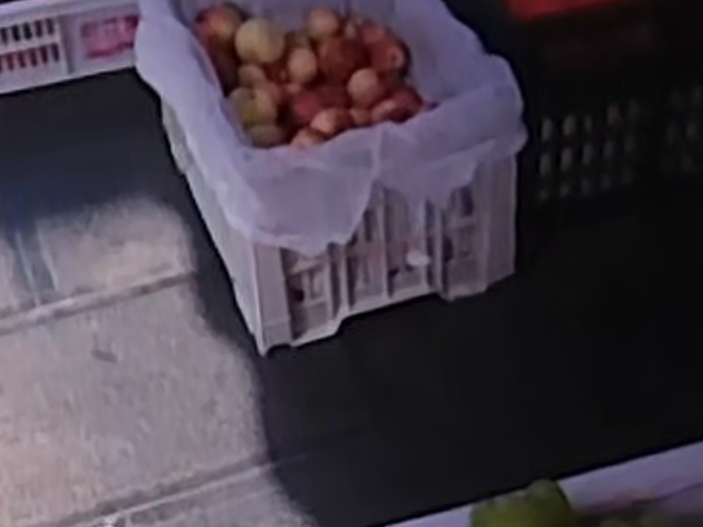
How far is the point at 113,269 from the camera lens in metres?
1.45

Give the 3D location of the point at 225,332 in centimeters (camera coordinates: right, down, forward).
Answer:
(-12.9, 6.9, 136.5)

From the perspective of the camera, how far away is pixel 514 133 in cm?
127.9

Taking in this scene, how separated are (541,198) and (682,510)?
56.7 cm

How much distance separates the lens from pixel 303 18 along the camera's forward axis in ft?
5.09

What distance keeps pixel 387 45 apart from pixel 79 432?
21.13 inches

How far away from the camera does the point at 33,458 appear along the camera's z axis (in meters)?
1.25

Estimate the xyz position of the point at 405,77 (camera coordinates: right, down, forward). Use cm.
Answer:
(5.8, -20.5, 147.5)

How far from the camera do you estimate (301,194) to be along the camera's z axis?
123.5cm

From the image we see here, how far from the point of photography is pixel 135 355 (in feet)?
4.44

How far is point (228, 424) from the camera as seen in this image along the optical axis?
1.28 metres

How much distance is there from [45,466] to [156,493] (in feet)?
0.36

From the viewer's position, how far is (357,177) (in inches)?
48.90

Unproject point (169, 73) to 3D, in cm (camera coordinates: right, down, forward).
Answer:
(-19.0, -19.8, 138.2)

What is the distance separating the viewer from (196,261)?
56.40 inches
